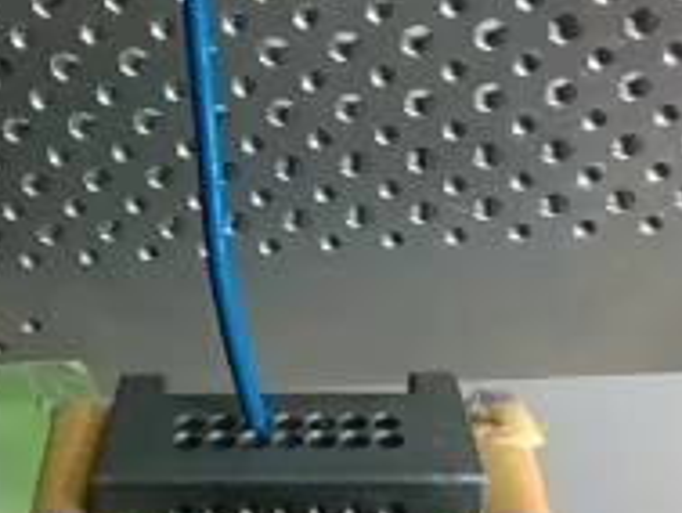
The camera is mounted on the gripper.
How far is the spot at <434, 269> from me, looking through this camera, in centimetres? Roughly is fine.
36 centimetres, roughly.
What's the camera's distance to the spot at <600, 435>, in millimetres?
It's about 434 millimetres away.
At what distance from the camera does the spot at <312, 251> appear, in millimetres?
It's about 352 millimetres away.
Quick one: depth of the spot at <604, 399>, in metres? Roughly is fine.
0.42 metres or so.
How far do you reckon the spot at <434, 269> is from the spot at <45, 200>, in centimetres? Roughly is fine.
That's roughly 13 centimetres.
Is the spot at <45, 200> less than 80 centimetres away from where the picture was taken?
yes
